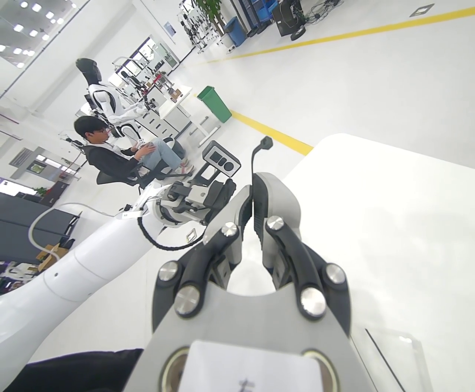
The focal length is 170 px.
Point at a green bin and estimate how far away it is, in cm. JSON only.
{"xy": [208, 95], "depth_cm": 226.0}
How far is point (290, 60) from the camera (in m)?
2.438
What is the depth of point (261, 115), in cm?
206.4
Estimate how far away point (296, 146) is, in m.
1.460
